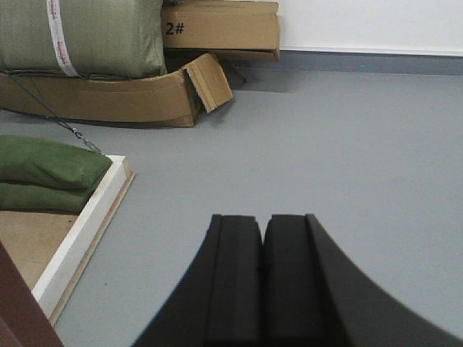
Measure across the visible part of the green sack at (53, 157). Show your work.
Real span ≈ 15.0 cm
Opposite edges: (50, 186), (56, 142)
Apparent span = √((56 - 50)² + (186 - 142)²) = 44 px
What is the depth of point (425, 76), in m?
2.069
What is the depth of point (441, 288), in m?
1.113
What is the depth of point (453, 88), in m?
1.970
